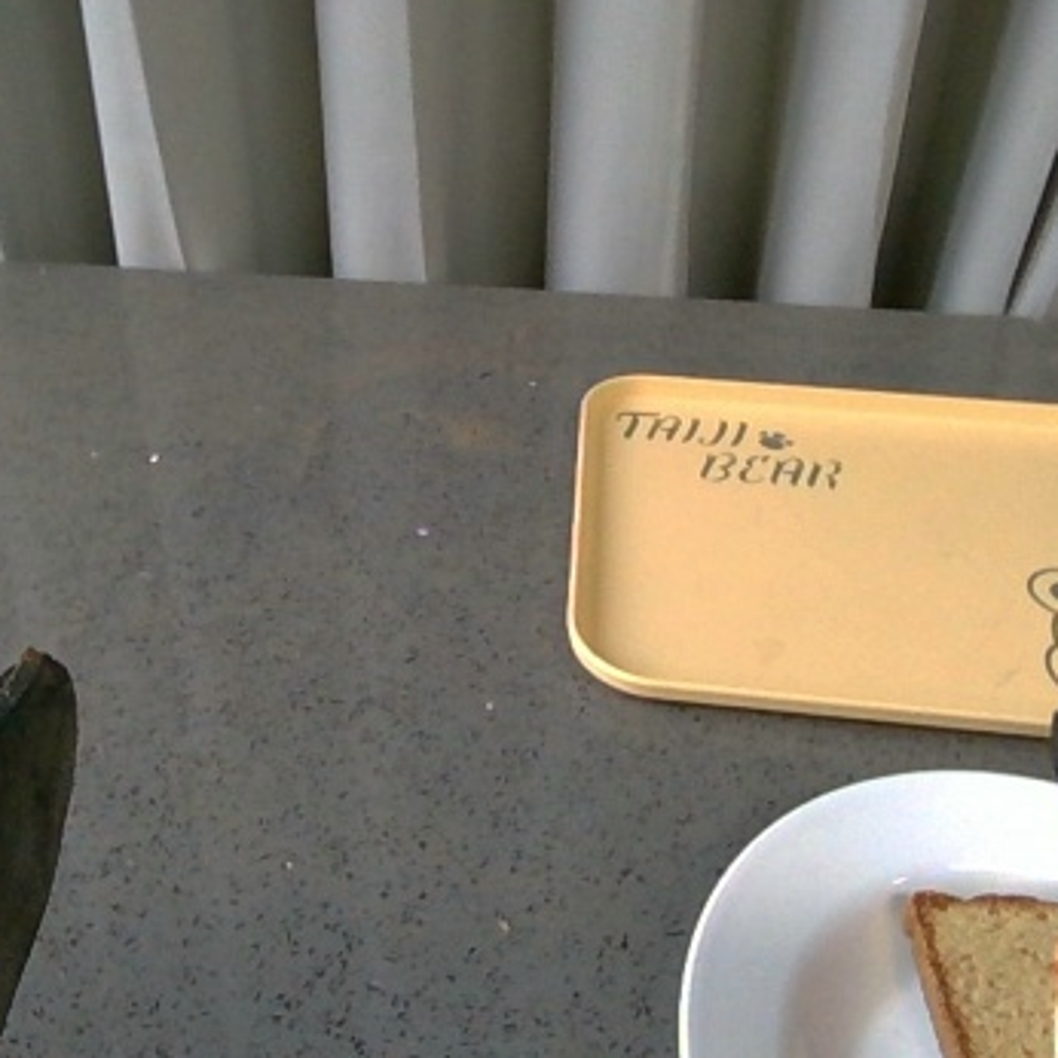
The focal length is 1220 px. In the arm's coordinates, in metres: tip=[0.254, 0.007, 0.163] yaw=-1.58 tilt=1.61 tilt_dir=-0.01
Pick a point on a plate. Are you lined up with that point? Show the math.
Plate: at (781, 1007)
Going straight down, the gripper lands: below the picture
Gap right in the picture ≈ 0.086 m
Gap up in the picture ≈ 0.132 m
Picture right, in the arm's axes = (cos(yaw), sin(yaw)) = (cos(-1.58), sin(-1.58)) = (-0.009, -1.000)
Picture up, in the arm's axes = (-sin(yaw), cos(yaw)) = (1.000, -0.009)
Move = gap right × picture right + gap up × picture up = 0.086 × (-0.009, -1.000) + 0.132 × (1.000, -0.009) = (0.131, -0.087) m
Target = tip + move = (0.254, 0.007) + (0.131, -0.087) = (0.385, -0.080) m
Distance to move = √(0.131² + (-0.087)²) = 0.157 m
Lined up (within 0.02 m)? 0.157 ≥ 0.02, so no
